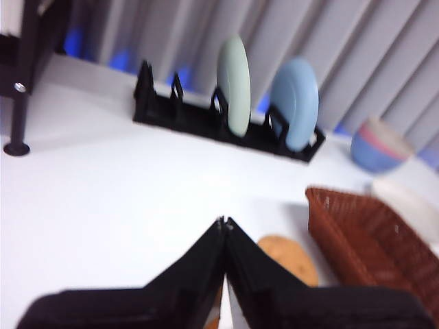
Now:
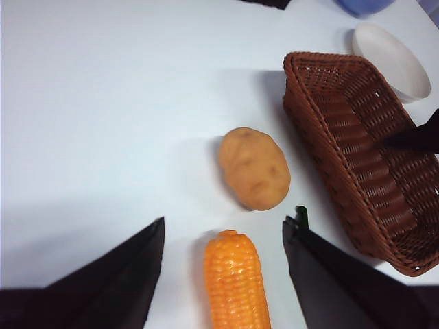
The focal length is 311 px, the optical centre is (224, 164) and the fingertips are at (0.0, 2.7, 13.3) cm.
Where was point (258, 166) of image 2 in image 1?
[288, 262]
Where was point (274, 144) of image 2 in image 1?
[301, 249]
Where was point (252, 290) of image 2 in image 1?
out of view
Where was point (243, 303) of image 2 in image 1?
out of view
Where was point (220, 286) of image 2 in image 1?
out of view
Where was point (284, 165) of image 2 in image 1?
[311, 267]
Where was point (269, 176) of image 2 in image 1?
[298, 272]
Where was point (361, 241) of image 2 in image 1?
out of view
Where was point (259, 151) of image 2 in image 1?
[288, 251]
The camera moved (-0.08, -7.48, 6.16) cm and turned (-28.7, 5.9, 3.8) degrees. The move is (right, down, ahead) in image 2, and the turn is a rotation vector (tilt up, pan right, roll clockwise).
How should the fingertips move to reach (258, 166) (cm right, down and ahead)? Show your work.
Match in image 1: (288, 262)
Lens distortion: small
Without the rotation = (288, 262) rotated by (28.7, -5.9, -3.8) degrees = (254, 99)
Disparity in y = 99 - 166 = -67 px
Pixels from centre = 99 - 164 = -65 px
Depth = (focal length × move down - pixels from centre × move ahead) / disparity = (311 × (-7.48) - (-65) × 6.16) / (-67) = (-2326.28 - (-400.4)) / (-67) = -1925.88 / (-67) = 28.7 cm
Right of the camera = (x - centre x) × depth / focal length = (258 - 224) × 28.7 / 311 = 3.1 cm
Down from the camera = (y - centre y) × depth / focal length = (166 - 164) × 28.7 / 311 = 0.2 cm
From the fingertips = (right, down, depth) - fingertips = (3.1, 0.2, 28.7) - (0.0, 2.7, 13.3) = (3.1, -2.5, 15.4) cm
Between the fingers? no
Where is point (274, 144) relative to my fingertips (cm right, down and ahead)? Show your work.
Match in image 1: (301, 249)
Lens distortion: small
Without the rotation = (301, 249) rotated by (28.7, -5.9, -3.8) degrees = (267, 86)
Disparity in y = 86 - 144 = -58 px
Pixels from centre = 86 - 164 = -78 px
Depth = (focal length × move down - pixels from centre × move ahead) / disparity = (311 × (-7.48) - (-78) × 6.16) / (-58) = (-2326.28 - (-480.48)) / (-58) = -1845.8 / (-58) = 31.8 cm
Right of the camera = (x - centre x) × depth / focal length = (274 - 224) × 31.8 / 311 = 5.1 cm
Down from the camera = (y - centre y) × depth / focal length = (144 - 164) × 31.8 / 311 = -2.0 cm
From the fingertips = (right, down, depth) - fingertips = (5.1, -2.0, 31.8) - (0.0, 2.7, 13.3) = (5.1, -4.7, 18.5) cm
Between the fingers? no
